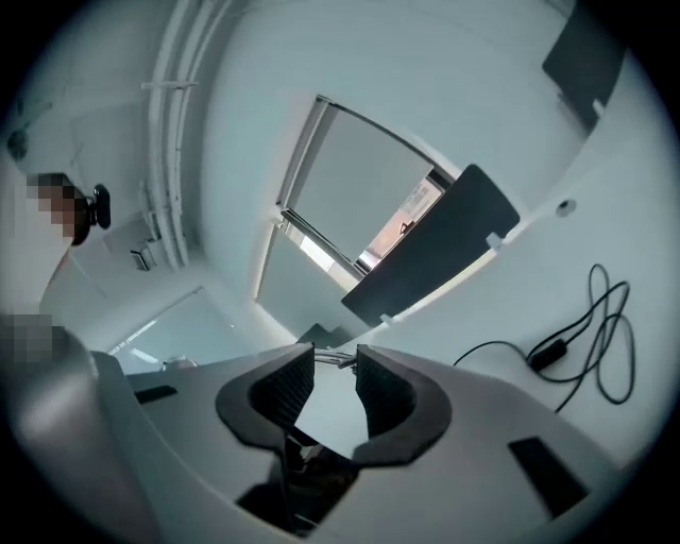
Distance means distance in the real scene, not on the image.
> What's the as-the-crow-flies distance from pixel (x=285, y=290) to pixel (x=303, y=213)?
77 cm.
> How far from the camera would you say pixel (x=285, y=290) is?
147 cm.
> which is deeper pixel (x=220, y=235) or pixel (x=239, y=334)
Pixel (x=239, y=334).
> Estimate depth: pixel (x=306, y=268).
118 cm.
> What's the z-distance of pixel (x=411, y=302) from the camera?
65 cm.
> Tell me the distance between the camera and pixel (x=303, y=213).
104 cm.
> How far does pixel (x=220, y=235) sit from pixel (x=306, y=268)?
108 cm.
